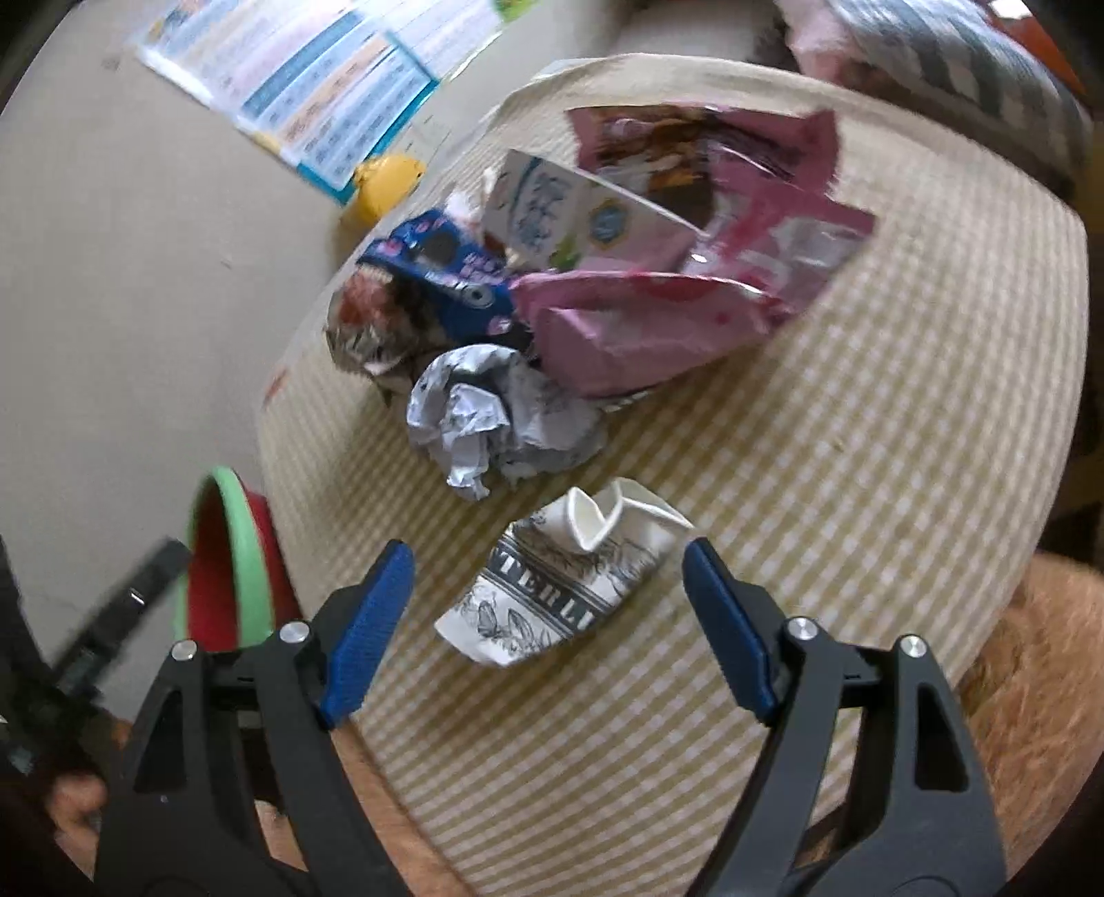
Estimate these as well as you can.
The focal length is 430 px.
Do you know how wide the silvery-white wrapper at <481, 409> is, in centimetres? about 6.8 centimeters
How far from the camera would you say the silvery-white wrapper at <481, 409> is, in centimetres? about 15.9 centimeters
